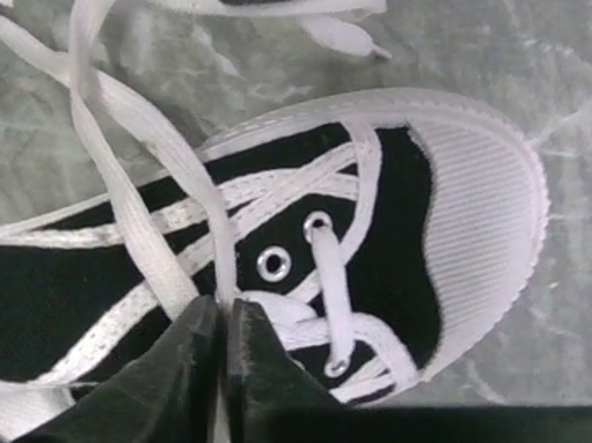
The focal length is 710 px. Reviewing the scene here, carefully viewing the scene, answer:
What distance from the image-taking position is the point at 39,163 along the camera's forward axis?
19.8 cm

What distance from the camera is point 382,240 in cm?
19.3

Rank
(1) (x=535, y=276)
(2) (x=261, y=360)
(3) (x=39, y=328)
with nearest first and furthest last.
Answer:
(2) (x=261, y=360) → (3) (x=39, y=328) → (1) (x=535, y=276)

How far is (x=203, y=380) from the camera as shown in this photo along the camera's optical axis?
9.5 centimetres

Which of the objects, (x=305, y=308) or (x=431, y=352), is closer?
(x=305, y=308)

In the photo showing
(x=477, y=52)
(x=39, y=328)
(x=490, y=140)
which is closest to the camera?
(x=39, y=328)

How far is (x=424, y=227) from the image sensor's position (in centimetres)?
20.0

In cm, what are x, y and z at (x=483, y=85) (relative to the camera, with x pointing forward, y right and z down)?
(24.5, 6.3, -4.6)

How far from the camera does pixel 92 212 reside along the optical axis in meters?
0.166

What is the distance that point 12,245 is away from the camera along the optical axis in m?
0.157

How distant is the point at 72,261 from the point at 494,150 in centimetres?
12.1

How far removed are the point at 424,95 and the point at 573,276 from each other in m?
0.113

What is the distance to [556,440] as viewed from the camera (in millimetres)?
33

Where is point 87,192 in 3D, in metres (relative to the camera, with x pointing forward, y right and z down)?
(0.205, -0.062, -0.008)

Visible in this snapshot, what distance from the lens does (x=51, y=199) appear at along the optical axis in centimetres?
20.2

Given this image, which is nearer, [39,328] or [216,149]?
[39,328]

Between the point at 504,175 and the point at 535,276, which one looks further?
the point at 535,276

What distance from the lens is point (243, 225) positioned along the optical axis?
17.2 cm

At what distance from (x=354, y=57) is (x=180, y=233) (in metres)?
0.093

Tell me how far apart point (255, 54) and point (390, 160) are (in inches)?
2.21

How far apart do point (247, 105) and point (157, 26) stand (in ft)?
0.116

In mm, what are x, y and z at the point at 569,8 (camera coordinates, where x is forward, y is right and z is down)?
(251, 94, -74)
